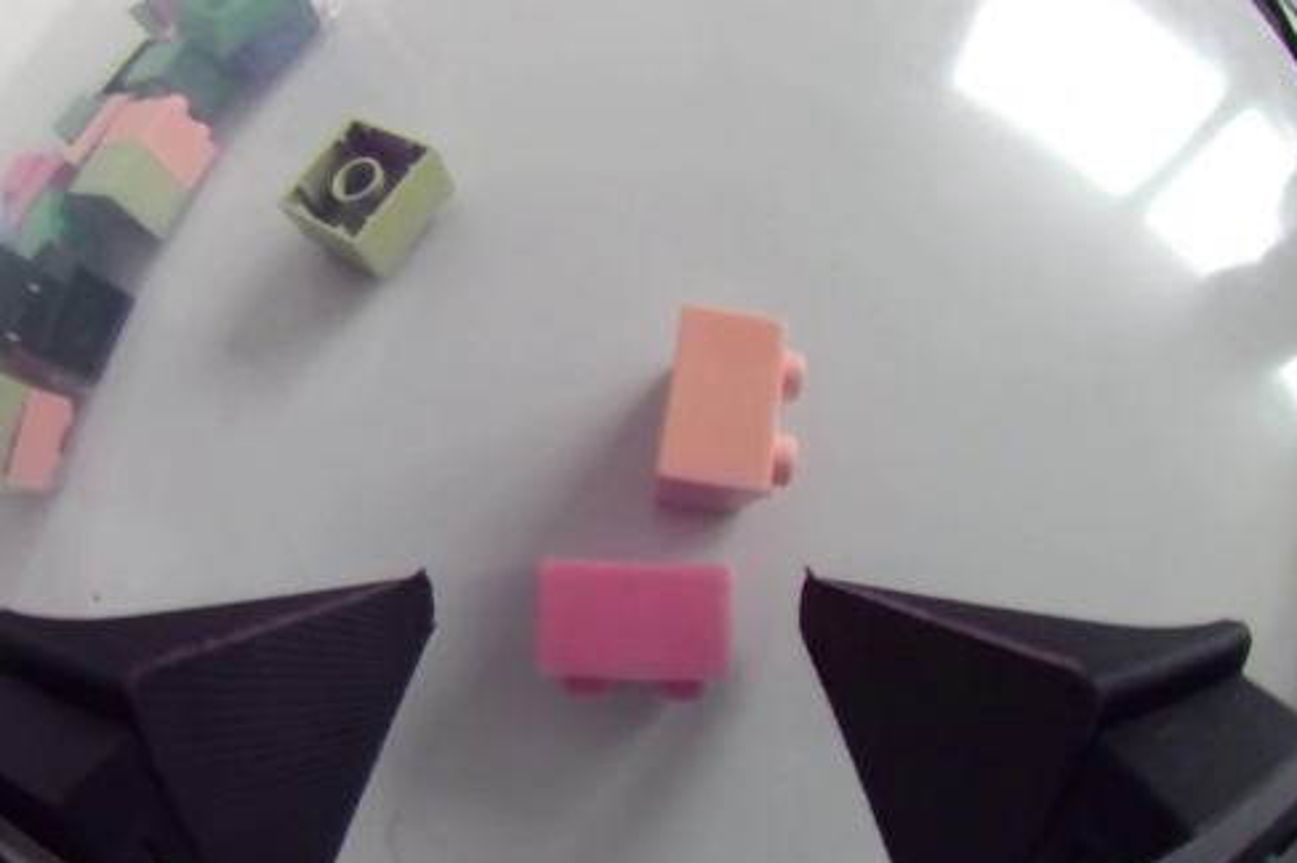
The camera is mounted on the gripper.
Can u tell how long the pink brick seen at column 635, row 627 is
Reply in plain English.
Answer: That's around 1.2 inches.
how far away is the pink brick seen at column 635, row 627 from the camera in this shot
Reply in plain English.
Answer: 3.7 inches or so.
